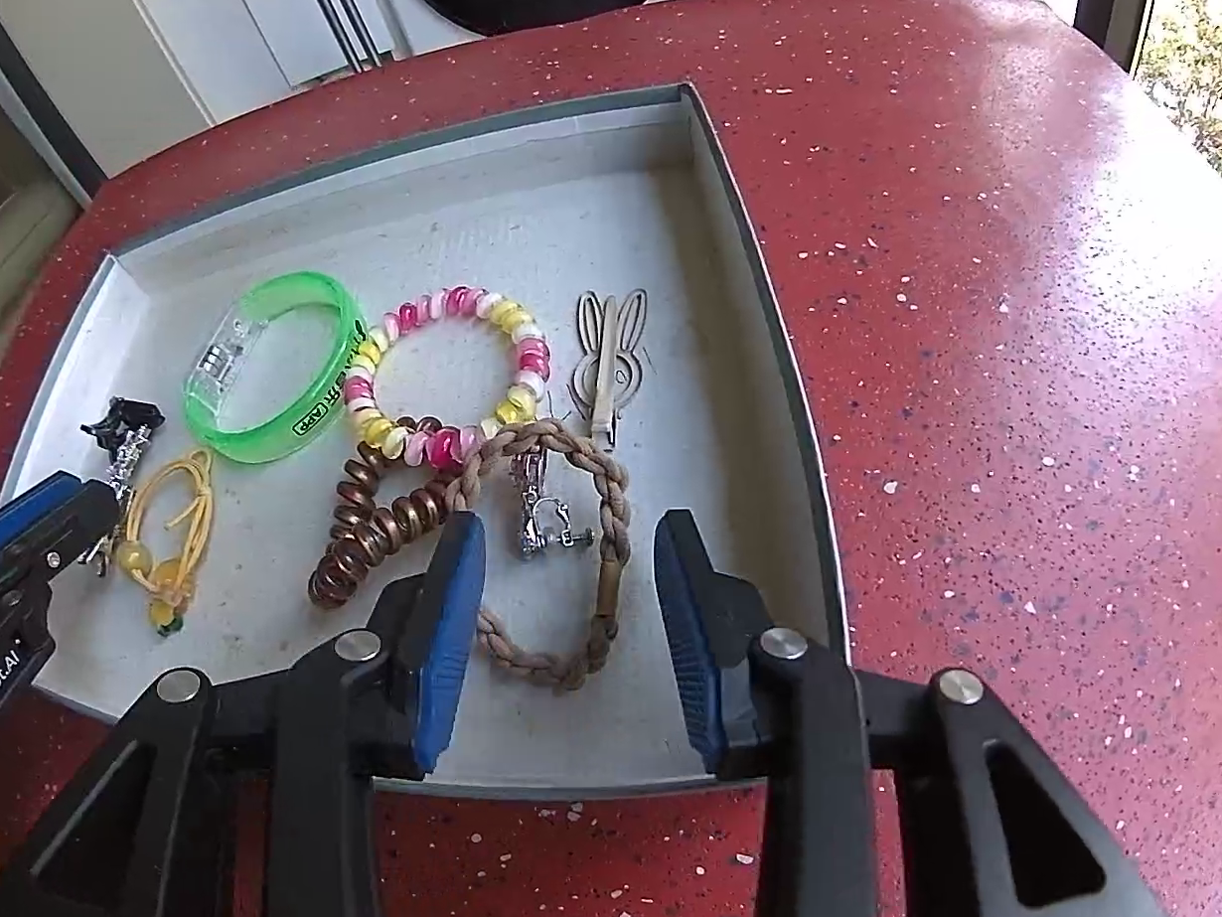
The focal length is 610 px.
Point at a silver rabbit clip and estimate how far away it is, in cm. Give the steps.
Position in the image: (607, 377)
Edges: (577, 365), (642, 371)
Span in pixels = √((642 − 577)² + (371 − 365)²) = 65 px
True span ≈ 1.9 cm
Depth = focal length × true span ÷ span in pixels = 610 × 1.9 ÷ 65 = 17.8 cm
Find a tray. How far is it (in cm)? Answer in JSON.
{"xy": [612, 193], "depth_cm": 21.9}
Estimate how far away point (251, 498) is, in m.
0.18
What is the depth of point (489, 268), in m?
0.21
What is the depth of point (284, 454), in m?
0.18
